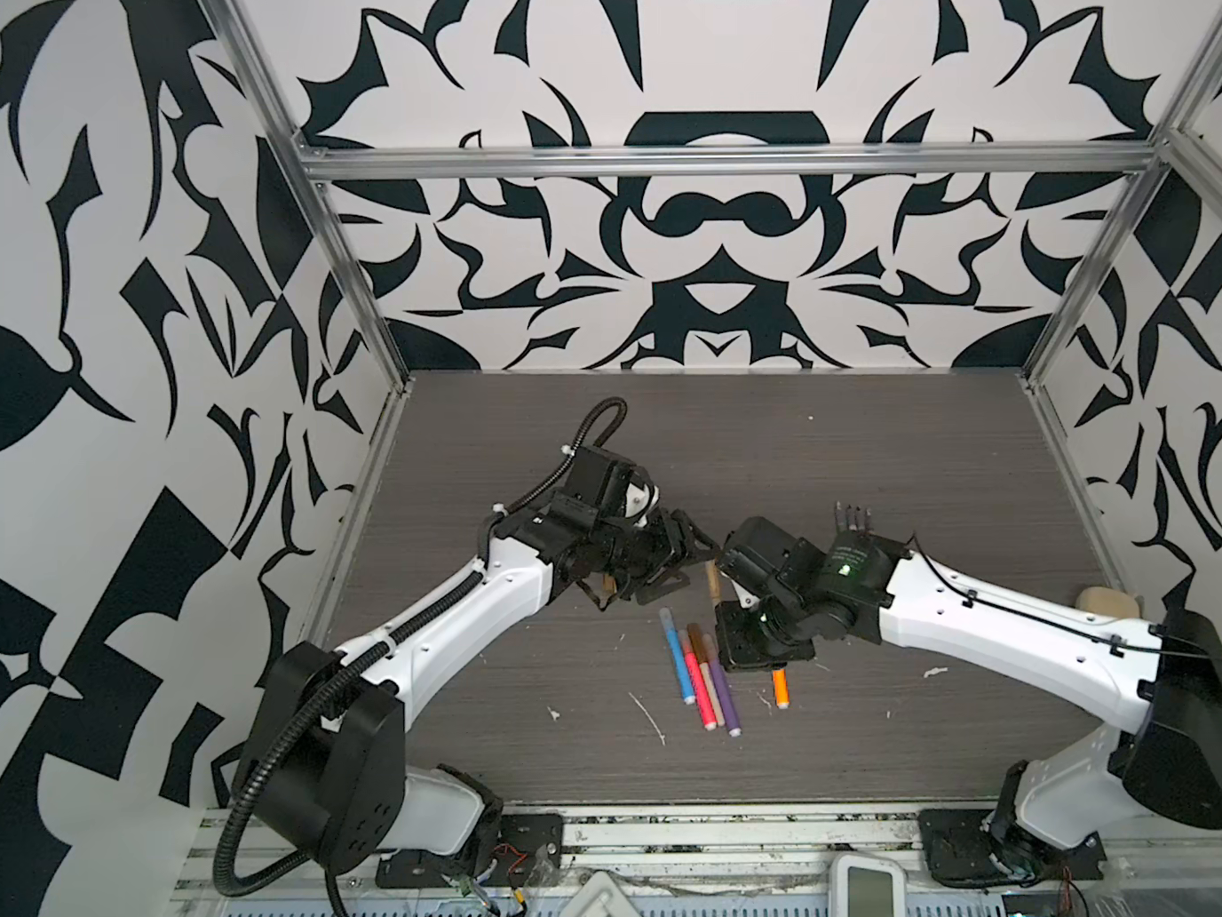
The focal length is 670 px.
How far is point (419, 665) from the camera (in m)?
0.465
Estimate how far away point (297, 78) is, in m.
0.881
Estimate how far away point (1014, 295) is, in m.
1.150
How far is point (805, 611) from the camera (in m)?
0.563
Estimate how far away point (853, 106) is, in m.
0.917
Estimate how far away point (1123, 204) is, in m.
0.995
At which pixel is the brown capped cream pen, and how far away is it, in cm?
(695, 632), 91.6 cm
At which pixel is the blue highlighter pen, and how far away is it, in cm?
(687, 695), 85.7 cm
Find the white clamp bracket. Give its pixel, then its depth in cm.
(599, 916), 69.2 cm
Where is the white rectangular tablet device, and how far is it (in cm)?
(868, 902), 68.2 cm
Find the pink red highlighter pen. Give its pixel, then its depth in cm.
(704, 704), 84.8 cm
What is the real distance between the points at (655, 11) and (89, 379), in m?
0.724
